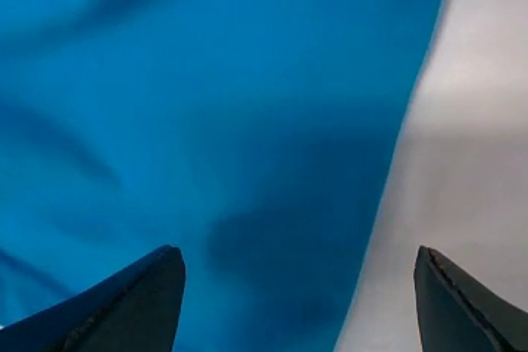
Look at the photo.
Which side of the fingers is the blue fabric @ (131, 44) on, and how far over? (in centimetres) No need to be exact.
4 centimeters left
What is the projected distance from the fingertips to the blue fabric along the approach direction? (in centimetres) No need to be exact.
approximately 3 centimeters
